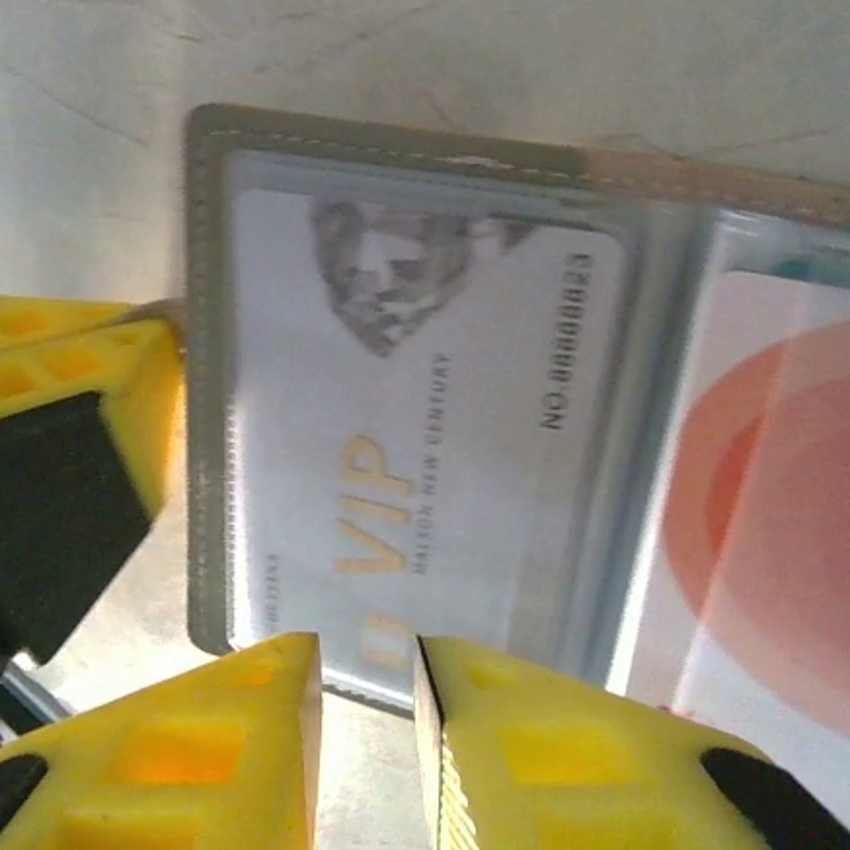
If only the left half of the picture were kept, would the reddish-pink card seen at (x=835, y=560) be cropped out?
Yes.

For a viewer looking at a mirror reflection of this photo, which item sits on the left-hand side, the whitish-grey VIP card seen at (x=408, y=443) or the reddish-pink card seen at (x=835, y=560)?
The reddish-pink card.

